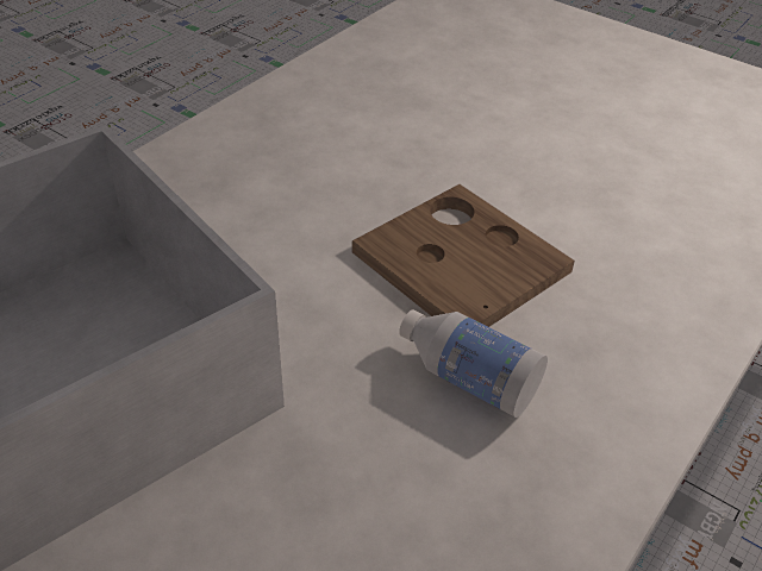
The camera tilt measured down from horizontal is 43 degrees.
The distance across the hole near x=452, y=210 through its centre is 5cm.
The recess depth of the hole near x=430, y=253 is 1cm.
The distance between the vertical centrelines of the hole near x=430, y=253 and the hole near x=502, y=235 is 9cm.
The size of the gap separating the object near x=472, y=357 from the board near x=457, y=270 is 1cm.
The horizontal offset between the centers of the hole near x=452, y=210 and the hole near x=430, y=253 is 8cm.
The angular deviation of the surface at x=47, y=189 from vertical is 0 degrees.
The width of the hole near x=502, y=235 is 4cm.
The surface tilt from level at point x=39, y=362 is 0 degrees.
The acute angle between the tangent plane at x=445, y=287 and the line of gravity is 90 degrees.
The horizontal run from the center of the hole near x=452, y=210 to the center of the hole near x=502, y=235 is 7cm.
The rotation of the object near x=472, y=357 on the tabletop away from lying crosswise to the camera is 35 degrees.
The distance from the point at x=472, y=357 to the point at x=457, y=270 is 17cm.
